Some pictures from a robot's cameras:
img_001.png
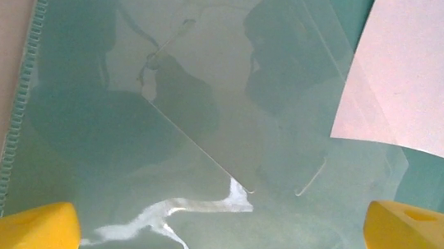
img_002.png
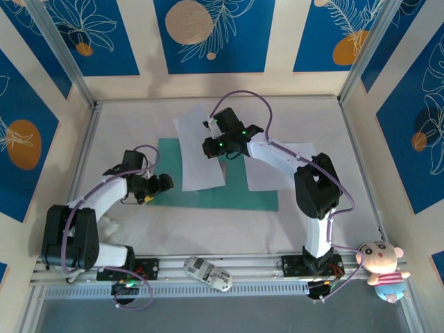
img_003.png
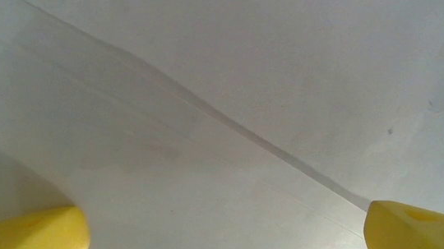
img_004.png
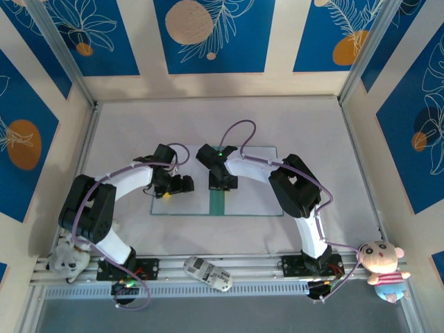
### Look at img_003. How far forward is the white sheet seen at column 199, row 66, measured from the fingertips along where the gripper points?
1.1 centimetres

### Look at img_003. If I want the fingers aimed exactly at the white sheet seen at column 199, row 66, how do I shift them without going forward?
left: 0.6 centimetres; up: 4.3 centimetres

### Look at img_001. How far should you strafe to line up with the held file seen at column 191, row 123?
left: 1.1 centimetres

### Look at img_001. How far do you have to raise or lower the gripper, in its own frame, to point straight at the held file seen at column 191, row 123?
up: 1.2 centimetres

